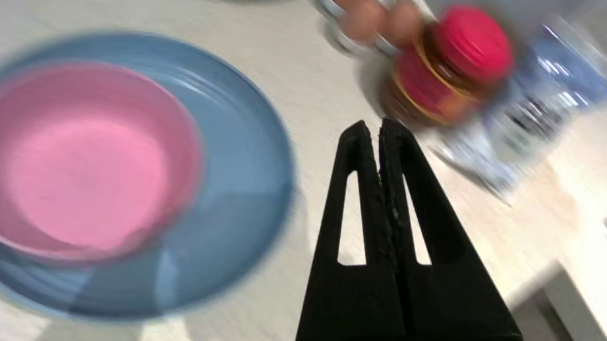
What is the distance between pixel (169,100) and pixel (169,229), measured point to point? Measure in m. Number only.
0.088
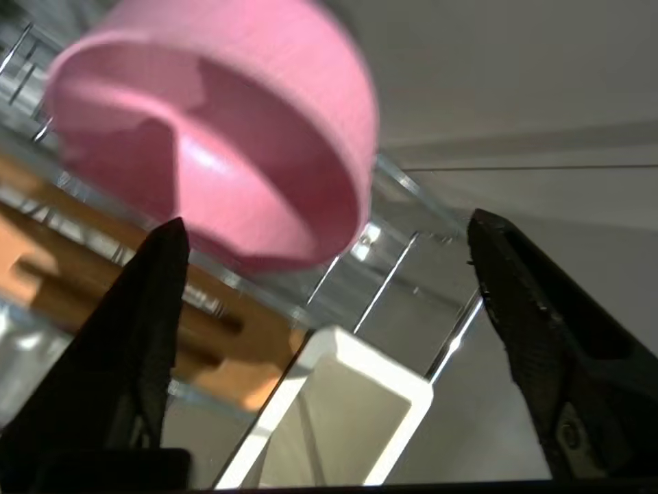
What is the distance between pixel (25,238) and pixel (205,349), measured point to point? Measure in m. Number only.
0.081
